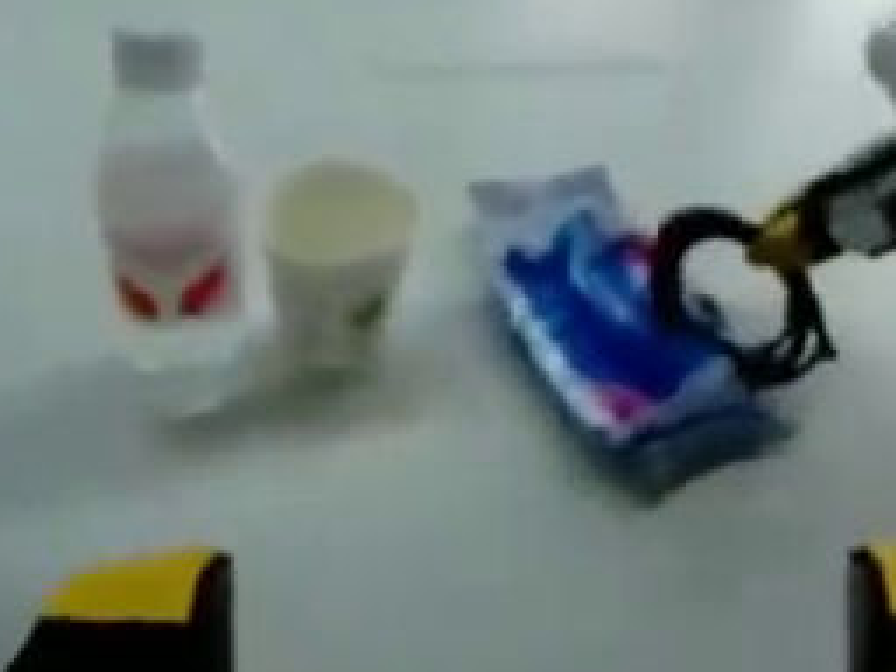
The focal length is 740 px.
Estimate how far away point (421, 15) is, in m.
0.70
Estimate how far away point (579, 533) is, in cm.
30.4
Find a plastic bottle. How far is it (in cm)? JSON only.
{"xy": [173, 218], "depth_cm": 23.5}
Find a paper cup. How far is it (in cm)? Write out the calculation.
Pixel: (344, 218)
Endpoints: (341, 162), (341, 369)
Size in pixels = 369 - 162 = 207 px
Physical size ≈ 9.5 cm
Distance from the camera = focal length · physical size / size in pixels = 740 · 9.5 / 207 = 34.0 cm
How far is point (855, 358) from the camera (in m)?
0.43
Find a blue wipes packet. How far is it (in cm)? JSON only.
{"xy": [652, 397], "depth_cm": 34.4}
